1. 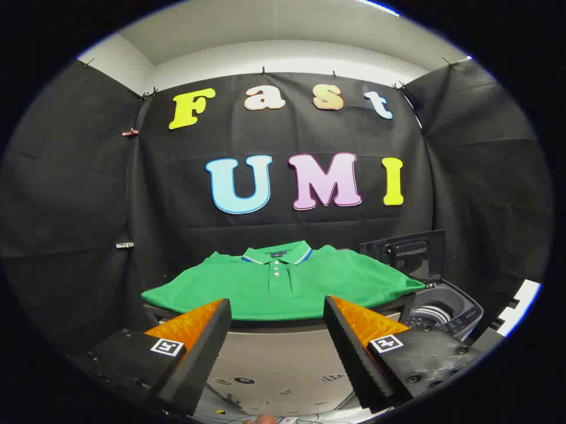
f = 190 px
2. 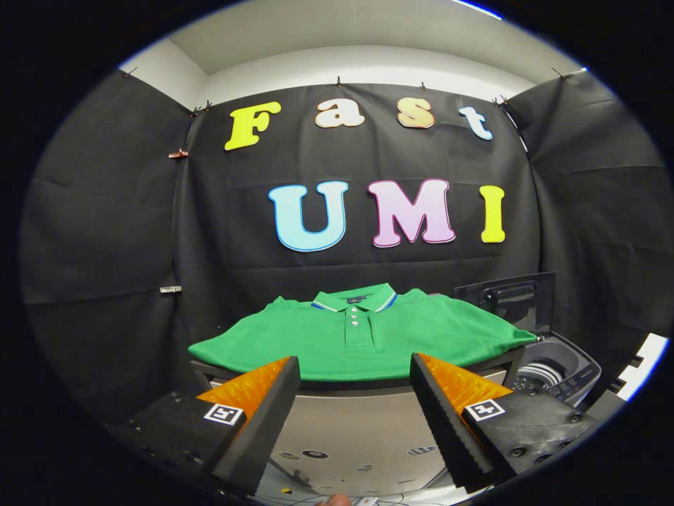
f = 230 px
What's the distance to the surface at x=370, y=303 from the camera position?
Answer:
~392 mm.
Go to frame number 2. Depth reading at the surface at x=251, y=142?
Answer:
~925 mm.
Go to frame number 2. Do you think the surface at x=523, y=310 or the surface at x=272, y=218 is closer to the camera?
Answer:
The surface at x=523, y=310.
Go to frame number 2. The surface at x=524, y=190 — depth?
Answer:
~859 mm.
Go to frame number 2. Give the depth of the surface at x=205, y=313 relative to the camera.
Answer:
~903 mm.
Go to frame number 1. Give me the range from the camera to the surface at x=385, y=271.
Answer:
~246 mm.
